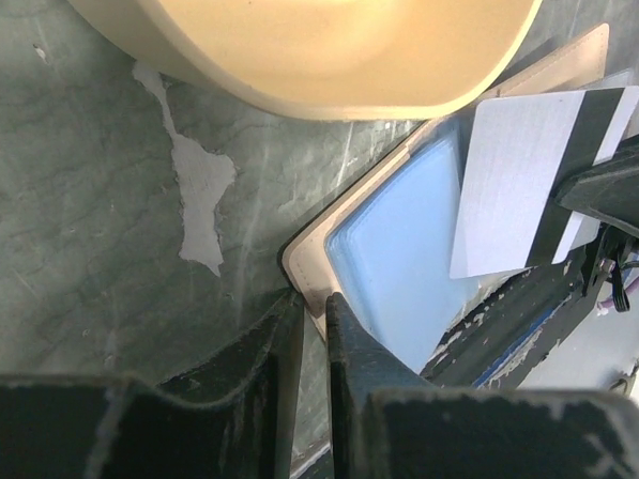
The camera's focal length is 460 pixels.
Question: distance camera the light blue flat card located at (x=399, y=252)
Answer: 16.7 centimeters

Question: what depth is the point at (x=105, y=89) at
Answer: 9.4 centimeters

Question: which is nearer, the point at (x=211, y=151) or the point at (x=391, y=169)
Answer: The point at (x=211, y=151)

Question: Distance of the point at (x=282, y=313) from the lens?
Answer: 11.8 centimeters

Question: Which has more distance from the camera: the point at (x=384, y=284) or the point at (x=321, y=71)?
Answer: The point at (x=384, y=284)

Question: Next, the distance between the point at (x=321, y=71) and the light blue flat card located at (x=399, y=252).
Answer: 7.5 centimeters

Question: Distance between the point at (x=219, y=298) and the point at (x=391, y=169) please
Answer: 7.1 centimeters

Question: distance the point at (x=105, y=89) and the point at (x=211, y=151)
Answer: 2.7 centimeters

